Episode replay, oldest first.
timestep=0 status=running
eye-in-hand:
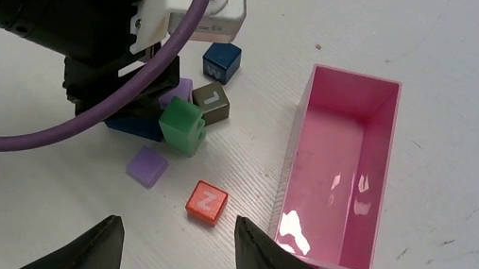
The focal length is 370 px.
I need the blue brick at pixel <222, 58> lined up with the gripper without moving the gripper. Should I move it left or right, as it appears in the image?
Left
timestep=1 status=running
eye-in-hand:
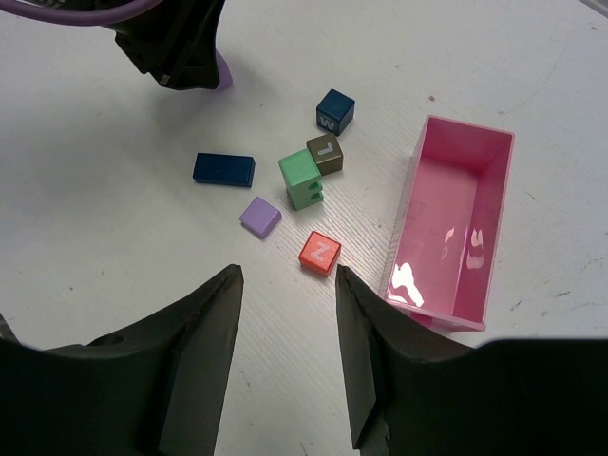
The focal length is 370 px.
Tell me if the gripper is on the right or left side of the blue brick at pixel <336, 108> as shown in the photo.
Left
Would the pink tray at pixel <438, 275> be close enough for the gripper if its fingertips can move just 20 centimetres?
No
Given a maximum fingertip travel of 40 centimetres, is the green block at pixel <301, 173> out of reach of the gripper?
No
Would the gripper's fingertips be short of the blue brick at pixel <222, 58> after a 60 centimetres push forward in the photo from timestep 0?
No
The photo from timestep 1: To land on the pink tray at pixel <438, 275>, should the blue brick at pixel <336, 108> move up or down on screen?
Down
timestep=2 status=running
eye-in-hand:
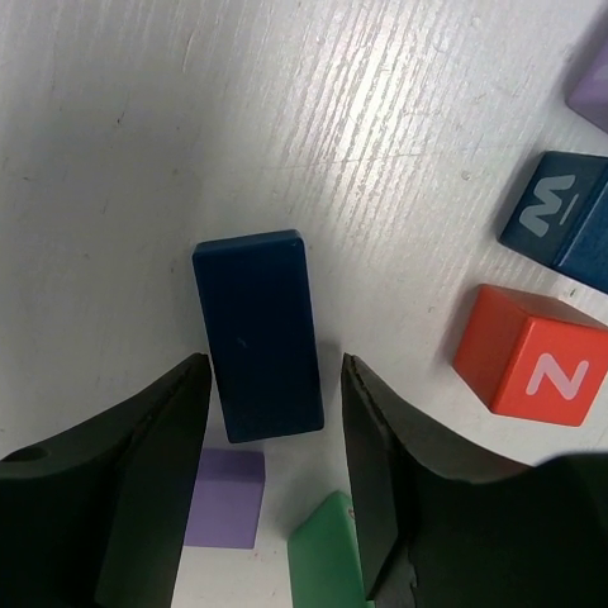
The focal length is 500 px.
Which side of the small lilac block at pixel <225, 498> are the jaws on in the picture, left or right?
Right
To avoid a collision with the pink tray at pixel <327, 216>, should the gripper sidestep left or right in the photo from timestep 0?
Left
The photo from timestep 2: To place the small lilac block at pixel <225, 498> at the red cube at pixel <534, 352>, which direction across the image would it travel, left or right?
Right
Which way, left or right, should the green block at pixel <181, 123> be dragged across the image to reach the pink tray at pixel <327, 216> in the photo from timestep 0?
Right
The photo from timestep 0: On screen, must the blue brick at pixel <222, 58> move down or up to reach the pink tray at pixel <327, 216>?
Down
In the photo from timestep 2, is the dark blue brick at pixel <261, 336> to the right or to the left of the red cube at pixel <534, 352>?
Left
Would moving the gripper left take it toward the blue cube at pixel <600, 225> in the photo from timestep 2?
No
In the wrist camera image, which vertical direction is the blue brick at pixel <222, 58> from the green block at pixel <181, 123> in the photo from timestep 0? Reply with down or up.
Up
